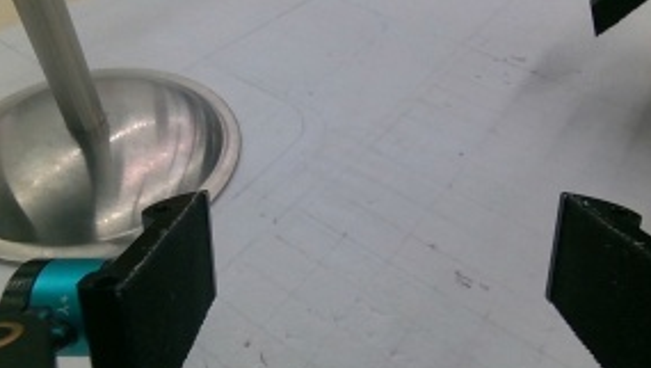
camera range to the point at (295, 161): 265 millimeters
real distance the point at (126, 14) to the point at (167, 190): 191 millimeters
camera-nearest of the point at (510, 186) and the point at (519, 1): the point at (510, 186)
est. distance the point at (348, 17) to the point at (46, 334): 353 millimeters
